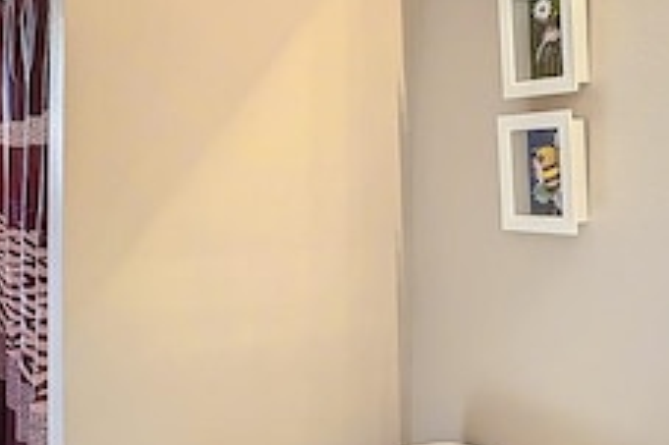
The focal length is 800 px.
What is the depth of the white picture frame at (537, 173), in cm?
154.8
